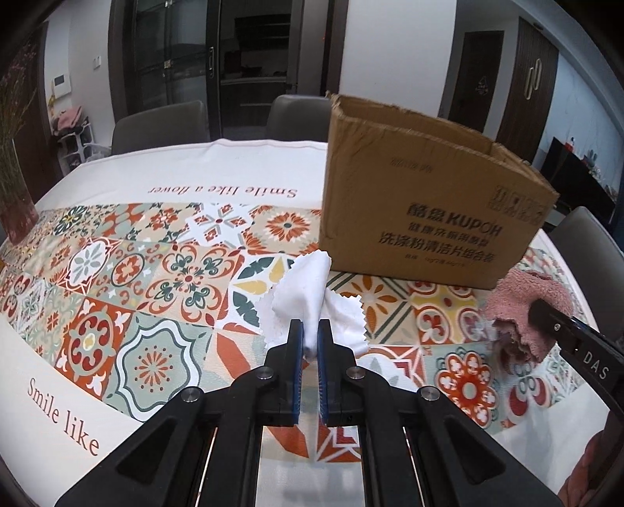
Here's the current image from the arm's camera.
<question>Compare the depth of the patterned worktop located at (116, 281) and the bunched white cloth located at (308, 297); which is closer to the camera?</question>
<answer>The bunched white cloth</answer>
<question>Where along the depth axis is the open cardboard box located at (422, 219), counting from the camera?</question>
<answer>18.6 cm</answer>
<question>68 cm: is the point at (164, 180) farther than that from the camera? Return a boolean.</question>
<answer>False</answer>
